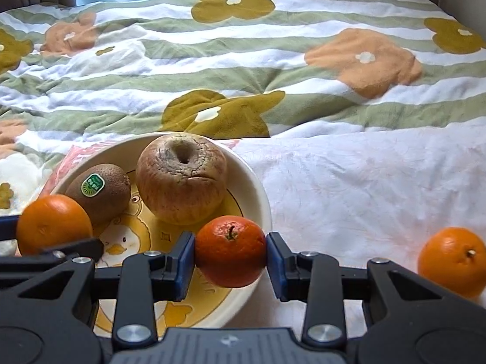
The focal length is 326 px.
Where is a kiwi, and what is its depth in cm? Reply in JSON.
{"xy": [102, 191], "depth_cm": 25.7}
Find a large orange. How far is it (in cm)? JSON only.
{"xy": [52, 222], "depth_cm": 18.9}
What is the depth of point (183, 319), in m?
0.212
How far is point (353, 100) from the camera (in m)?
0.621
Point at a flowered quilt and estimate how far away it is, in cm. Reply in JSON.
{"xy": [181, 70], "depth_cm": 77.0}
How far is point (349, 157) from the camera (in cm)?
29.6
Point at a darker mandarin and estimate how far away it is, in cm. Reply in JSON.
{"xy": [230, 252], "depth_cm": 12.8}
